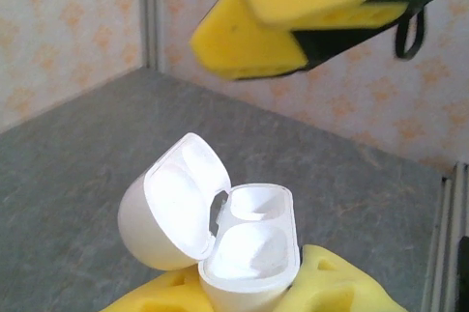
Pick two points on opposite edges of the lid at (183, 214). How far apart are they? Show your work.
Actual span ≈ 2.1 cm
Opposite edges: (145, 172), (213, 246)
Apparent span = sqrt((213 - 145)^2 + (246 - 172)^2) = 100 px
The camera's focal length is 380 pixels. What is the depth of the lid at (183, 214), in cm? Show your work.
Depth = focal length * actual span / apparent span = 380 * 2.1 / 100 = 8.0 cm
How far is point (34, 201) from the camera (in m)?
0.54
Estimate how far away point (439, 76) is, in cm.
67.4
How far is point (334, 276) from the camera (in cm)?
7.5
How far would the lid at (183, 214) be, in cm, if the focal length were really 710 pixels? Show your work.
Depth = focal length * actual span / apparent span = 710 * 2.1 / 100 = 14.9 cm
